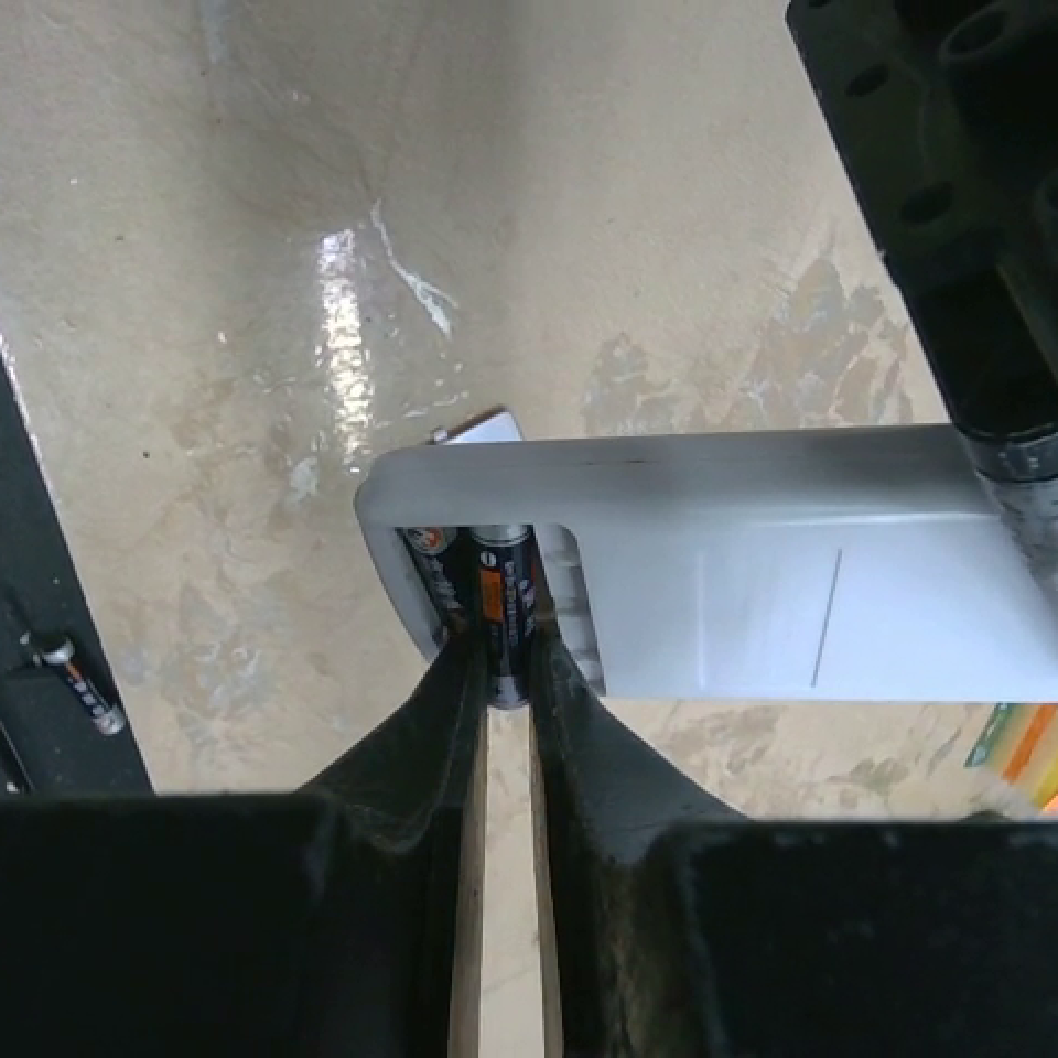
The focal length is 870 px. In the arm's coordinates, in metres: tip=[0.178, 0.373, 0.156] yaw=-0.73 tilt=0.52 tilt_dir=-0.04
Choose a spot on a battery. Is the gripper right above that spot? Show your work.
Battery: pixel (508, 552)
Where the gripper would land: (319, 372)
Error right in the image ≈ -0.004 m
Error up in the image ≈ 0.027 m, after correcting for the viewing angle (in raw pixels, the point is below the landing spot)
Image right, in the arm's axes = (cos(yaw), sin(yaw)) = (cos(-0.73), sin(-0.73)) = (0.745, -0.667)
Image up, in the arm's axes = (-sin(yaw), cos(yaw)) = (0.667, 0.745)
Move = error right × image right + error up × image up = -0.004 × (0.745, -0.667) + 0.027 × (0.667, 0.745) = (0.015, 0.023) m
Goal = tip + move = (0.178, 0.373) + (0.015, 0.023) = (0.193, 0.396) m
Distance to move = √(0.015² + 0.023²) = 0.027 m
Lined up (within 0.02 m)? 0.027 ≥ 0.02, so no
